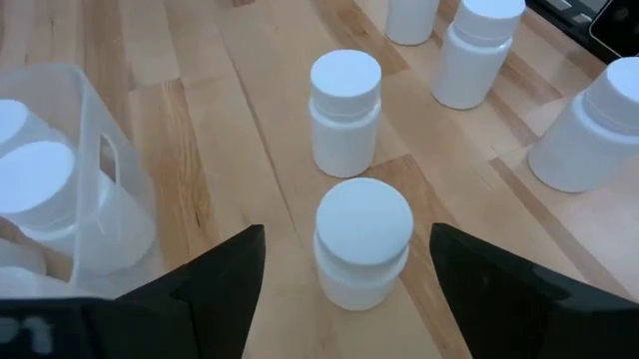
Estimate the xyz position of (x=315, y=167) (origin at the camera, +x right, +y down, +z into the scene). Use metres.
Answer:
(-0.005, -0.010, 0.216)

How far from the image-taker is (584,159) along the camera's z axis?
172 millimetres

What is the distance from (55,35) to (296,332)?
1.191 ft

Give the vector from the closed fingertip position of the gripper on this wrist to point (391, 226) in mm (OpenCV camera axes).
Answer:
(15, -3, 6)

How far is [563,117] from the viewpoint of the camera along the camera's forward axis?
17.7 cm

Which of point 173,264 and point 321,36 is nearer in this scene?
point 173,264

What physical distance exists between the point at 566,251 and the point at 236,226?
0.619ft

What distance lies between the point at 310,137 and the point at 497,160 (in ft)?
0.415

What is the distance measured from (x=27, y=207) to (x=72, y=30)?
0.284 metres

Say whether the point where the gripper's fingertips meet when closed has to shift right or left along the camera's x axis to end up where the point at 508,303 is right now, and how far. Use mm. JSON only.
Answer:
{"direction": "right", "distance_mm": 29}

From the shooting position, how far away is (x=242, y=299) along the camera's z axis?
84 mm

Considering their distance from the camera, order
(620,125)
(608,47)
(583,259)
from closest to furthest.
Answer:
(620,125), (583,259), (608,47)

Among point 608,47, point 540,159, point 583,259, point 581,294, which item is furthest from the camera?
point 608,47

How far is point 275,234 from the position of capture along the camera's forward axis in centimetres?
19.2

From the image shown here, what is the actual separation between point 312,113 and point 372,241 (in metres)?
0.088

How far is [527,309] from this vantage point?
0.203 feet

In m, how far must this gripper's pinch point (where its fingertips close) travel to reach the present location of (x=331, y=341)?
0.078

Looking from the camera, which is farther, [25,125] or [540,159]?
[540,159]

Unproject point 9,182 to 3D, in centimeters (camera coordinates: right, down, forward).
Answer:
(-12.5, 0.0, 12.8)

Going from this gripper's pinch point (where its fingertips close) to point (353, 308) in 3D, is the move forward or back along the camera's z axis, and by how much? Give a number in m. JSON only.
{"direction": "forward", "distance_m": 0.052}

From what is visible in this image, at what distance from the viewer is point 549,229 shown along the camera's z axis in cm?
18.4

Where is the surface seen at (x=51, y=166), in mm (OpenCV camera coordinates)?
(-112, -7, 132)

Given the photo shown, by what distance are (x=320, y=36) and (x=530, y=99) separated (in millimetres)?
179

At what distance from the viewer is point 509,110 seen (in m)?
0.234

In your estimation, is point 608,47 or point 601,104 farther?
point 608,47

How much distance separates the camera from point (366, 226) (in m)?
0.116

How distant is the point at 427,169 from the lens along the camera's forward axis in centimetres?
21.0
